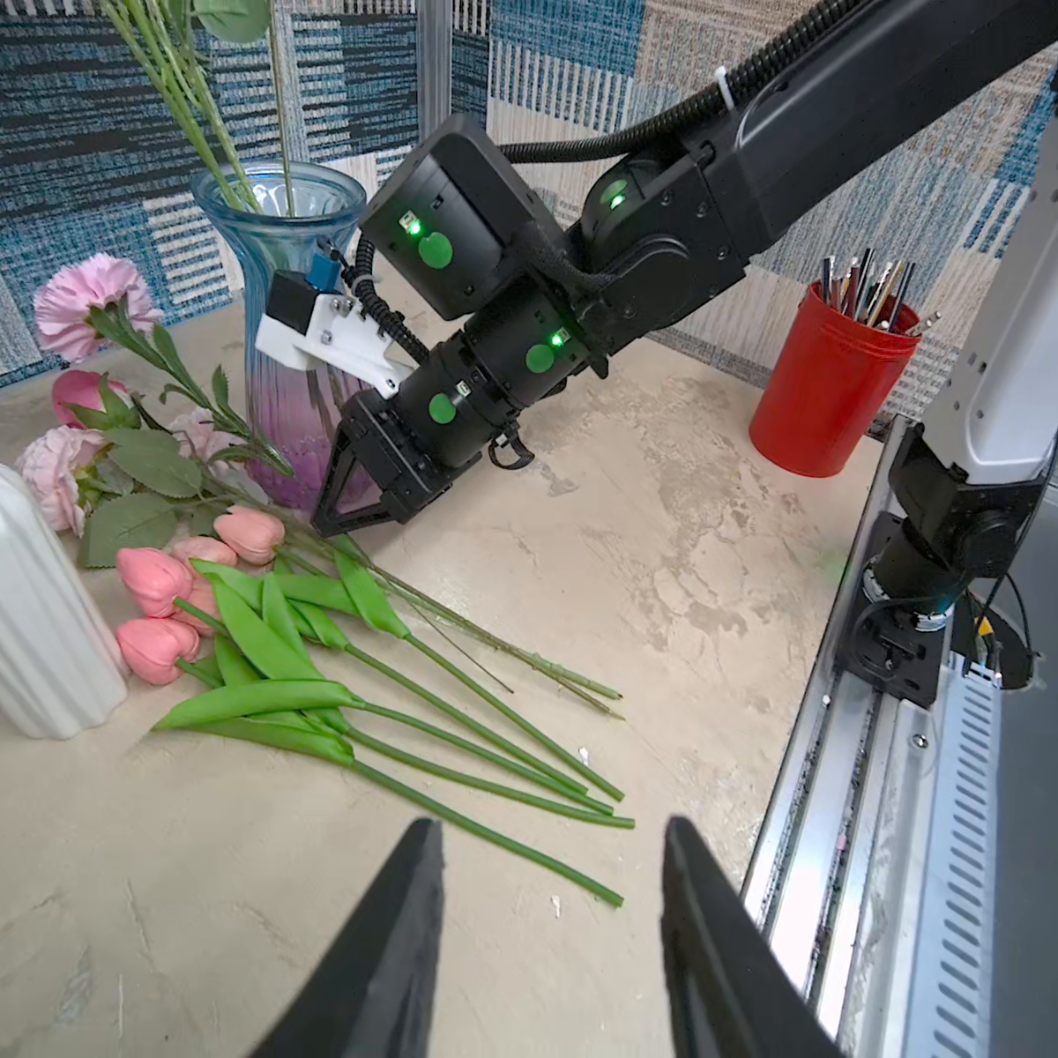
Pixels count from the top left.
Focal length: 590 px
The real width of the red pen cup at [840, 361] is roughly 102 millimetres.
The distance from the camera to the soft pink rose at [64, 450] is 401 millimetres.
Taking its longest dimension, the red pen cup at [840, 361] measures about 150 millimetres.
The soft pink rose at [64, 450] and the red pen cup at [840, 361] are 615 millimetres apart.
